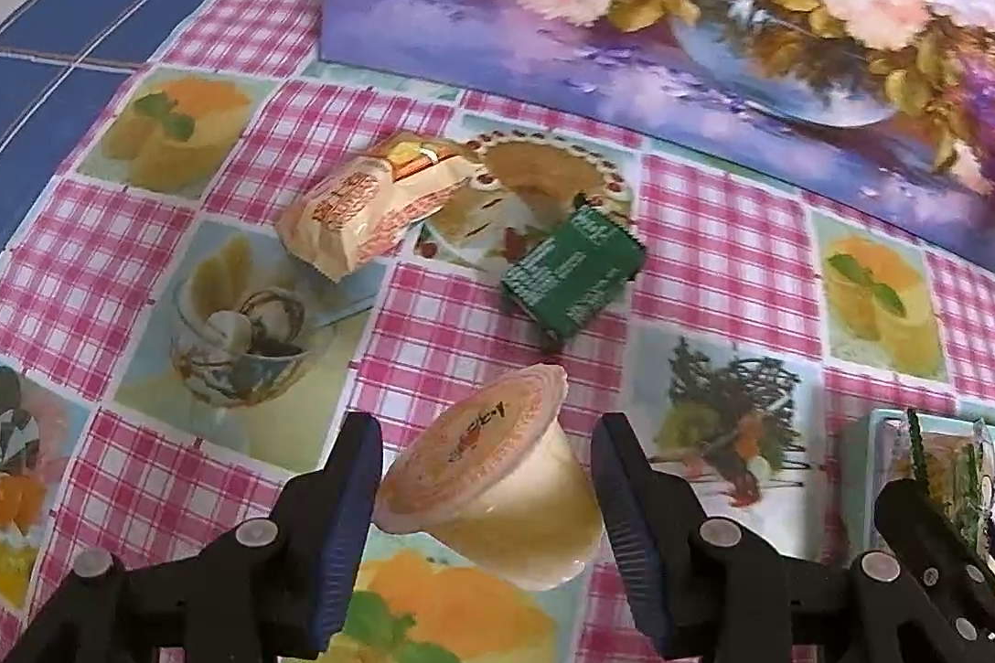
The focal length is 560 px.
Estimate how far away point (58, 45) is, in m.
0.38
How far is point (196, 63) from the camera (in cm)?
36.7
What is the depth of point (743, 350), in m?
0.28
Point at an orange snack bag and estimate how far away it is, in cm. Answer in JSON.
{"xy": [400, 181], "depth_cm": 27.9}
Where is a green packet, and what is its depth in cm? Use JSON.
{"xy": [587, 260], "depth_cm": 27.0}
